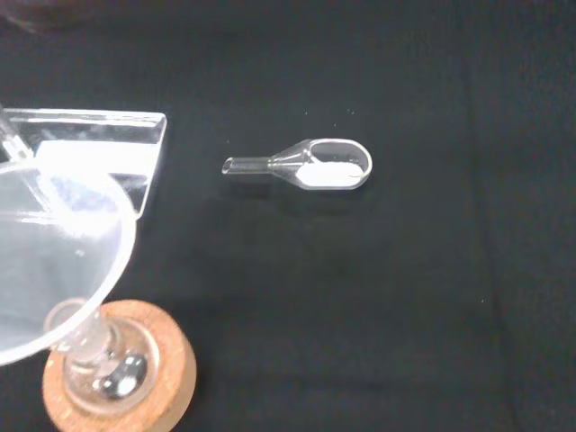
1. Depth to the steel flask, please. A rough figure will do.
No steel flask in this image.
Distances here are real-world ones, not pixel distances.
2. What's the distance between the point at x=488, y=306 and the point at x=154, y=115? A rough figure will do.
29 centimetres.
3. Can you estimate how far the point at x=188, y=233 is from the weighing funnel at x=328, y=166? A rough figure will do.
11 centimetres.
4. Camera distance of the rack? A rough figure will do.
Not in frame.
